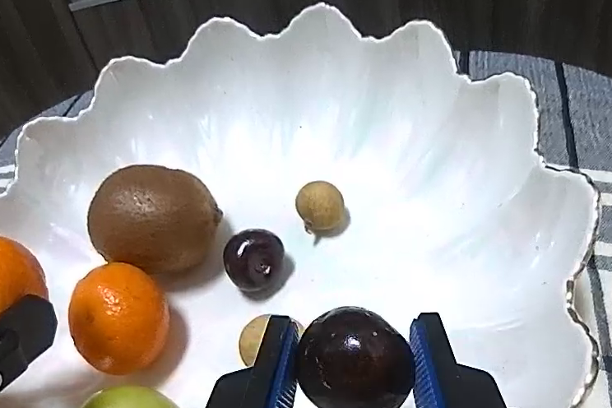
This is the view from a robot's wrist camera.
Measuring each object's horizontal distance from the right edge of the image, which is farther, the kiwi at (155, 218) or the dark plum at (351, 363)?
the kiwi

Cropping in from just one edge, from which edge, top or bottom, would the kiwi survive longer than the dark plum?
bottom

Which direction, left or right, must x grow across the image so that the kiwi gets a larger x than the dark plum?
left

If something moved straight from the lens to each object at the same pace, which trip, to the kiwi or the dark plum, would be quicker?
the dark plum

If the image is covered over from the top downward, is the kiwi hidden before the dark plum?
yes

